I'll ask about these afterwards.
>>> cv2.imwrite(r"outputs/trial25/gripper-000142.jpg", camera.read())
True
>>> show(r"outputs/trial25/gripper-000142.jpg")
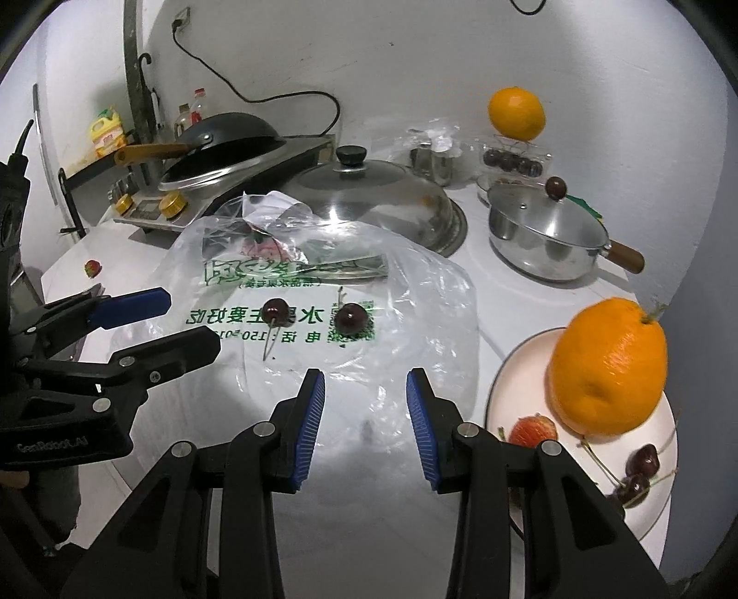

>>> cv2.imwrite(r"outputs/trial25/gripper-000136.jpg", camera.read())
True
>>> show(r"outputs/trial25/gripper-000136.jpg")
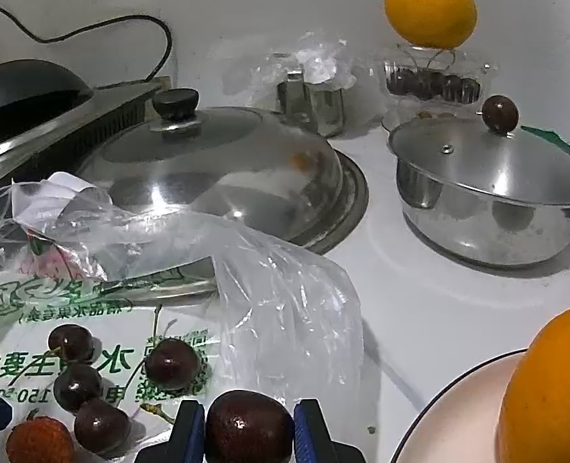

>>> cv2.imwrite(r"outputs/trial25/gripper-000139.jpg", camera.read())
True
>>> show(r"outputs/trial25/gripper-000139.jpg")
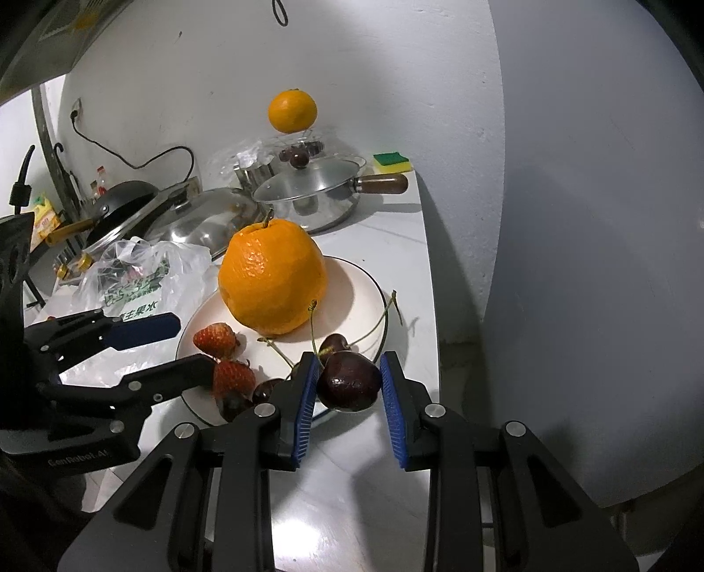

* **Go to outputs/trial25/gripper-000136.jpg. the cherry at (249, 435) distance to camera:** 102 millimeters
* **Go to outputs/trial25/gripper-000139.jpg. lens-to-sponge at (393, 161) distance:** 518 millimeters
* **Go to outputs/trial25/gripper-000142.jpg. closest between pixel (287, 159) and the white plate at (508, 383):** the white plate at (508, 383)
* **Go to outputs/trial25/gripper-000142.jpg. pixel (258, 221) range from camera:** 276 millimeters
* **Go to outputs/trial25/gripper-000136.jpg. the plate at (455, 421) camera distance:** 150 millimeters
